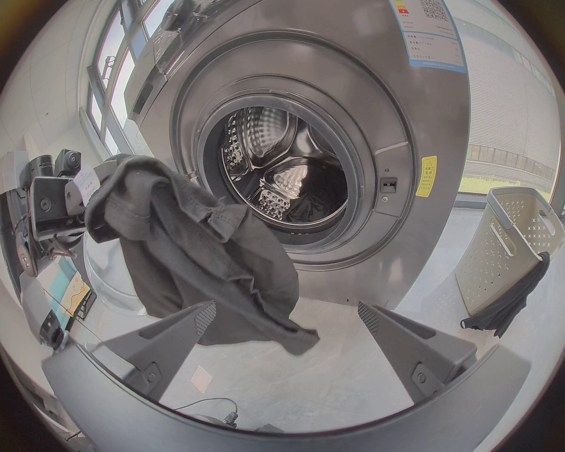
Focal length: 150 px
Q1. I want the one farther from the camera, the point at (340, 109) or the point at (291, 133).
A1. My answer is the point at (291, 133).

Q2. distance from the point at (351, 167) to the point at (271, 115)? Roughly is fine.
A2. Straight line: 398 mm.

Q3. For the point at (195, 98) and the point at (271, 115), whose distance to the camera is larger?
A3. I'd go with the point at (271, 115).

Q4. The point at (302, 259) or the point at (393, 155), which one's closer?
A4. Closer: the point at (393, 155)

Q5. how far apart the point at (302, 259) and the point at (393, 155)
Roughly is fine.
A5. It comes to 284 mm.

Q6. Range to the point at (351, 167)? Roughly is fine.
A6. 171 mm or so.

Q7. what's the real distance the point at (291, 133) to the point at (340, 109)
Roughly is fine.
A7. Looks like 329 mm.

